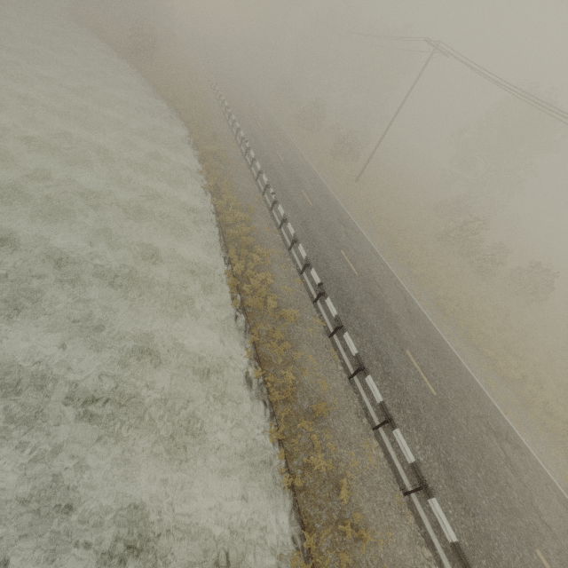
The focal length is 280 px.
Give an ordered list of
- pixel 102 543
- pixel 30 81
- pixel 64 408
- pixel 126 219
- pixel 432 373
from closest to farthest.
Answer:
pixel 102 543 → pixel 64 408 → pixel 432 373 → pixel 126 219 → pixel 30 81

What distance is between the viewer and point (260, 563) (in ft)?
23.8

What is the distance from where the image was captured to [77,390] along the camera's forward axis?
28.0 feet

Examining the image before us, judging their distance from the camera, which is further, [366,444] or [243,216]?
[243,216]

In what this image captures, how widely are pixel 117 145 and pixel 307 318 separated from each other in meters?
17.7

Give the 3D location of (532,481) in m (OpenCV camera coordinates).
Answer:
(9.71, 7.70, 11.08)

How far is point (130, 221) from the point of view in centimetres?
1447

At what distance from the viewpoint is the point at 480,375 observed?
14.9 meters

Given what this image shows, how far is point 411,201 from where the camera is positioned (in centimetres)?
3141

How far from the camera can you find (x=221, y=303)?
12727mm

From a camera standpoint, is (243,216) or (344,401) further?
(243,216)

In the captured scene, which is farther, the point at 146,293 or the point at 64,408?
the point at 146,293

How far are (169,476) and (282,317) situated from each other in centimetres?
694

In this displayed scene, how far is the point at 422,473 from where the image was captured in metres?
9.71

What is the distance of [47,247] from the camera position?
1164 cm

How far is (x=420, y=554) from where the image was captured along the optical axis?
818 cm

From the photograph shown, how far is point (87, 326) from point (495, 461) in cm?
1613

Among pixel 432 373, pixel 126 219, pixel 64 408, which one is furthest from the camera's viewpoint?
pixel 126 219
